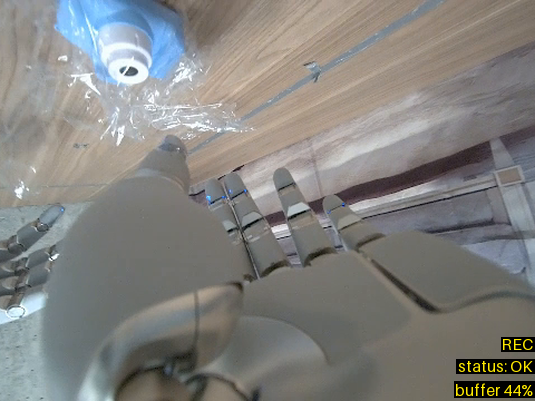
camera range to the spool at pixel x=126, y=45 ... 15.9 centimeters
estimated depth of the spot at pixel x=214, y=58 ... 26.1 centimeters
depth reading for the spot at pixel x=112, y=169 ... 51.1 centimeters
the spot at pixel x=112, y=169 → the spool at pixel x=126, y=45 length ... 43.1 centimeters
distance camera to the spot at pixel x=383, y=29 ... 29.8 centimeters
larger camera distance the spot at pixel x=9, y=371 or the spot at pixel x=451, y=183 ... the spot at pixel x=9, y=371
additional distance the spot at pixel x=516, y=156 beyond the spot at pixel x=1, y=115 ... 18.3 centimeters
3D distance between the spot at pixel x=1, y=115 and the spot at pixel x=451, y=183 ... 66.0 centimeters
